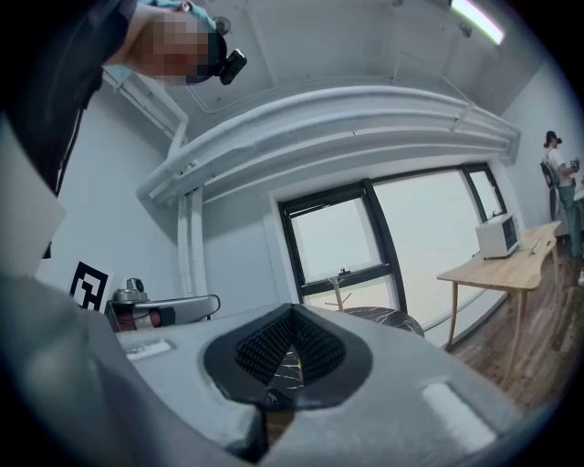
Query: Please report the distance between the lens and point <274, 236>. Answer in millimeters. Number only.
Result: 1060
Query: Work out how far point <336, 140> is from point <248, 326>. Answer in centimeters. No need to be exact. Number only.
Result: 132
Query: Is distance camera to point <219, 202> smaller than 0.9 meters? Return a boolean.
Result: false
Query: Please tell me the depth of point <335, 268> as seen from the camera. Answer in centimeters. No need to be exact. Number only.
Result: 129
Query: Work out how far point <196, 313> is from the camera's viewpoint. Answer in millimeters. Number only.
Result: 132
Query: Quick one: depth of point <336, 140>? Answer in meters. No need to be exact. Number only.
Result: 1.00
